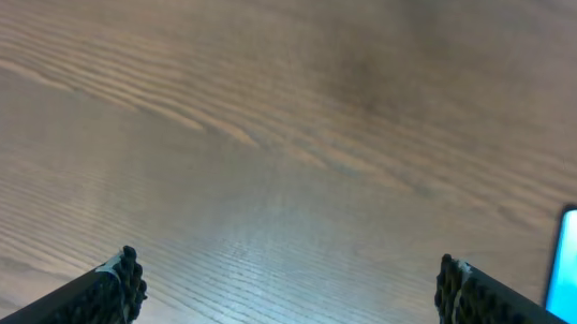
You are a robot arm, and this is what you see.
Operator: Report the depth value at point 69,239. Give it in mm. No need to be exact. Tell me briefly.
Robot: Roughly 368 mm.
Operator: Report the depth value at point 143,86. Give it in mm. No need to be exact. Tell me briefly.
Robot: Roughly 377 mm.
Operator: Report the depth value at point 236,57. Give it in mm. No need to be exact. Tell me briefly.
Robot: Roughly 371 mm.
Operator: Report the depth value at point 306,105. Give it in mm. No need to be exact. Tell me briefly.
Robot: Roughly 360 mm.
